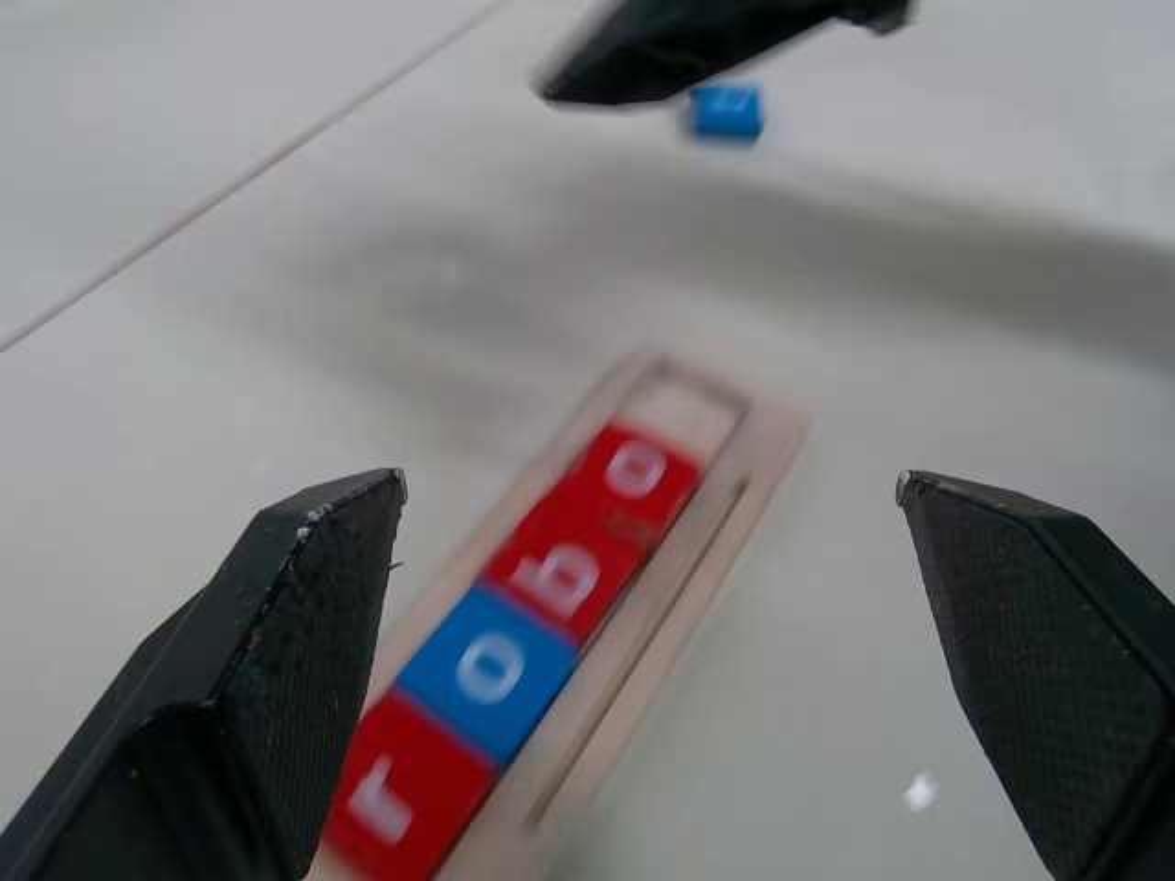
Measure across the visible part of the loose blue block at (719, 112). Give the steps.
True span: about 3.0 cm
Opposite edges: (693, 112), (762, 112)
Span in the image = 762 - 693 = 69 px
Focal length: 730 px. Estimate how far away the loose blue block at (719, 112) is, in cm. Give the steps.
Depth = focal length * true span / span in the image = 730 * 3.0 / 69 = 31.7 cm
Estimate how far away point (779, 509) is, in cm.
20.6
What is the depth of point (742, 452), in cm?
21.3
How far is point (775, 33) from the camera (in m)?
0.165
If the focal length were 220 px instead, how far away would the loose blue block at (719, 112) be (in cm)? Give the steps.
Depth = focal length * true span / span in the image = 220 * 3.0 / 69 = 9.6 cm
